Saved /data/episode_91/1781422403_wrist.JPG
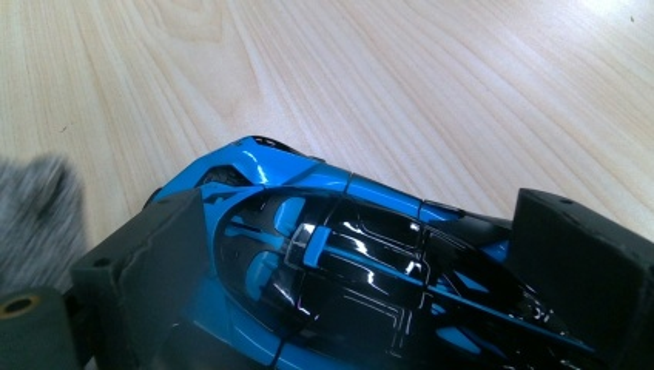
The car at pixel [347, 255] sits 8cm from the camera.
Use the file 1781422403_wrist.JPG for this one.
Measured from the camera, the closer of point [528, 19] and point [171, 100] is point [171, 100].
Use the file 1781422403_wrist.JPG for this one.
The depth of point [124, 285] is 5cm.
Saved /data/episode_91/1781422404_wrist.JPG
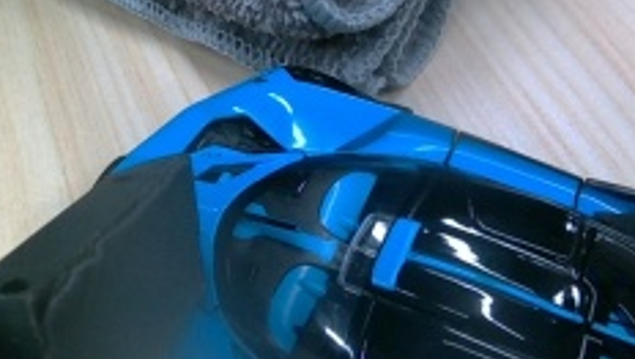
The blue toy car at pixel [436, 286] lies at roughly 8cm from the camera.
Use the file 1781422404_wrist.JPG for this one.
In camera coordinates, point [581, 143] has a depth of 13cm.
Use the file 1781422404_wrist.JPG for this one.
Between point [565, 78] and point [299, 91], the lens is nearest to point [299, 91].
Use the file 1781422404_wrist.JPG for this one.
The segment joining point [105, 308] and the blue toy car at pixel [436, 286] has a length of 4cm.
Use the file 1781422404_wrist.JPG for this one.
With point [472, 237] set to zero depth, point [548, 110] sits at 5cm.
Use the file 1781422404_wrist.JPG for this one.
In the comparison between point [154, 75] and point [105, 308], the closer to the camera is point [105, 308].
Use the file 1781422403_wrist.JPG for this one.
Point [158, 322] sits 6cm from the camera.
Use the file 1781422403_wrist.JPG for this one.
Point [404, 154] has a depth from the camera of 14cm.
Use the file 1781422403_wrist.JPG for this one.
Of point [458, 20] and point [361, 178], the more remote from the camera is point [458, 20].
